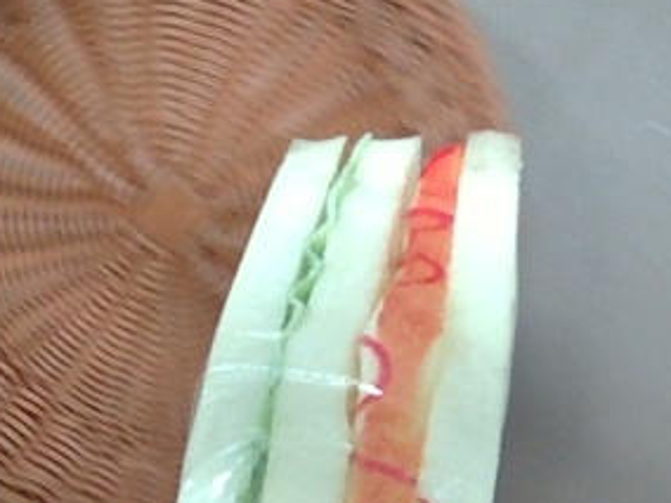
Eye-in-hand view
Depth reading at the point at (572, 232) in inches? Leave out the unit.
15.7
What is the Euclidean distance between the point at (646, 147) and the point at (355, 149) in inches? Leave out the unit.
9.3
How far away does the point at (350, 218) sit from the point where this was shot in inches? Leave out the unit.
7.0
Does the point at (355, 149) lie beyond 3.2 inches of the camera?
yes
